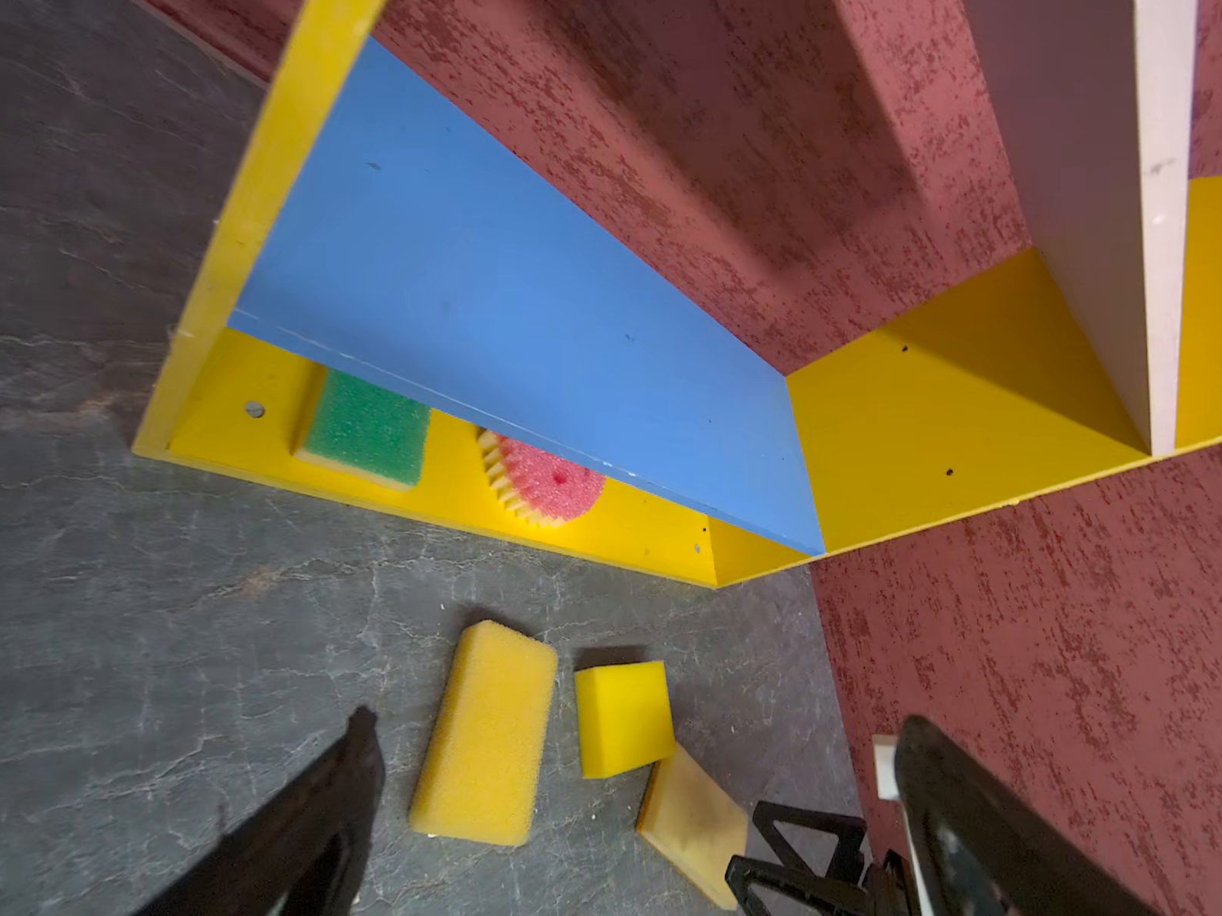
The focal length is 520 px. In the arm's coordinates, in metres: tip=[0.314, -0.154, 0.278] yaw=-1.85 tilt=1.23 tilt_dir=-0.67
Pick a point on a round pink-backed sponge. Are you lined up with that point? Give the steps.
Round pink-backed sponge: pixel (550, 489)
Where the gripper would land, going straight down: (220, 801)
Gap right in the picture ~ 0.133 m
Gap up in the picture ~ 0.192 m
Picture right, in the arm's axes = (cos(yaw), sin(yaw)) = (cos(-1.85), sin(-1.85)) = (-0.276, -0.961)
Picture up, in the arm's axes = (-sin(yaw), cos(yaw)) = (0.961, -0.276)
Move = gap right * picture right + gap up * picture up = 0.133 * (-0.276, -0.961) + 0.192 * (0.961, -0.276) = (0.148, -0.181) m
Goal = tip + move = (0.314, -0.154) + (0.148, -0.181) = (0.462, -0.335) m
Length of the move = sqrt(0.148**2 + (-0.181)**2) = 0.234 m
Lined up (within 0.02 m)? 0.234 >= 0.02, so no
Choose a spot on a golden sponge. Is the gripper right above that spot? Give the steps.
Golden sponge: pixel (693, 822)
Where the gripper would land, going straight down: (220, 801)
Gap right in the picture ~ 0.331 m
Gap up in the picture ~ -0.010 m
Picture right, in the arm's axes = (cos(yaw), sin(yaw)) = (cos(-1.85), sin(-1.85)) = (-0.276, -0.961)
Picture up, in the arm's axes = (-sin(yaw), cos(yaw)) = (0.961, -0.276)
Move = gap right * picture right + gap up * picture up = 0.331 * (-0.276, -0.961) + (-0.010) * (0.961, -0.276) = (-0.101, -0.315) m
Goal = tip + move = (0.314, -0.154) + (-0.101, -0.315) = (0.213, -0.469) m
Length of the move = sqrt((-0.101)**2 + (-0.315)**2) = 0.331 m
Lined up (within 0.02 m)? 0.331 >= 0.02, so no
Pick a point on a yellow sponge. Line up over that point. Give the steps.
Yellow sponge: pixel (473, 799)
Where the gripper would land, going straight down: (220, 801)
Gap right in the picture ~ 0.119 m
Gap up in the picture ~ 0.002 m
Picture right, in the arm's axes = (cos(yaw), sin(yaw)) = (cos(-1.85), sin(-1.85)) = (-0.276, -0.961)
Picture up, in the arm's axes = (-sin(yaw), cos(yaw)) = (0.961, -0.276)
Move = gap right * picture right + gap up * picture up = 0.119 * (-0.276, -0.961) + 0.002 * (0.961, -0.276) = (-0.031, -0.115) m
Goal = tip + move = (0.314, -0.154) + (-0.031, -0.115) = (0.283, -0.269) m
Length of the move = sqrt((-0.031)**2 + (-0.115)**2) = 0.119 m
Already lined up (within 0.02 m)? 0.119 >= 0.02, so no
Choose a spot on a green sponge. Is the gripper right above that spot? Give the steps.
Green sponge: pixel (366, 426)
Where the gripper would land, going straight down: (220, 801)
Gap right in the picture ~ 0.000 m
Gap up in the picture ~ 0.187 m
Picture right, in the arm's axes = (cos(yaw), sin(yaw)) = (cos(-1.85), sin(-1.85)) = (-0.276, -0.961)
Picture up, in the arm's axes = (-sin(yaw), cos(yaw)) = (0.961, -0.276)
Move = gap right * picture right + gap up * picture up = 0.000 * (-0.276, -0.961) + 0.187 * (0.961, -0.276) = (0.180, -0.052) m
Goal = tip + move = (0.314, -0.154) + (0.180, -0.052) = (0.494, -0.206) m
Length of the move = sqrt(0.180**2 + (-0.052)**2) = 0.187 m
Lined up (within 0.02 m)? 0.187 >= 0.02, so no
